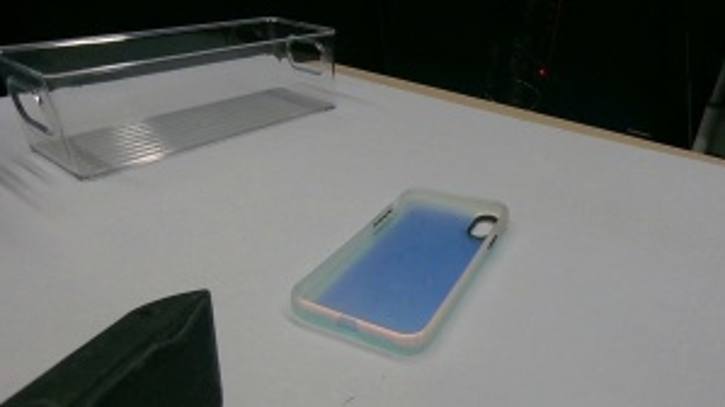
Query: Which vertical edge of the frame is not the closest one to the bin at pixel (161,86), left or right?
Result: right
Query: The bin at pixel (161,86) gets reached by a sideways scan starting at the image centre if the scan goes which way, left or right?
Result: left
